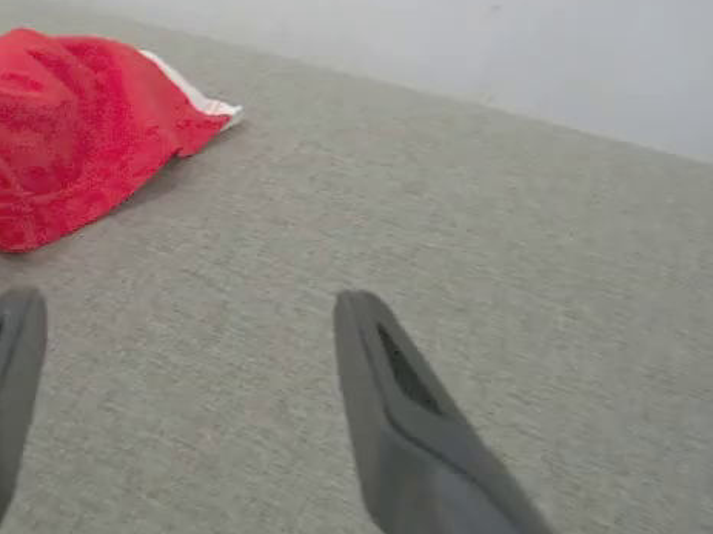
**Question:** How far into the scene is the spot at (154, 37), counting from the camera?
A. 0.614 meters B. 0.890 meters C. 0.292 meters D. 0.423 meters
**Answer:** D

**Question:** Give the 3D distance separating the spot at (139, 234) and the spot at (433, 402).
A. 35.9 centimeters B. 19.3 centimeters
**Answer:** B

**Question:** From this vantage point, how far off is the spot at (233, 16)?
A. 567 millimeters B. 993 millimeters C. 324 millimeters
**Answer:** A

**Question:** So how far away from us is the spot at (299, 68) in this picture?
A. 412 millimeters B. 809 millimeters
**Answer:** A

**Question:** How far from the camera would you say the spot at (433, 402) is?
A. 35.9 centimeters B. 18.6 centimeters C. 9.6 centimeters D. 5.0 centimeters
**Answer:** C

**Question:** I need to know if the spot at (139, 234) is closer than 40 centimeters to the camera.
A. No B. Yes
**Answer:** B

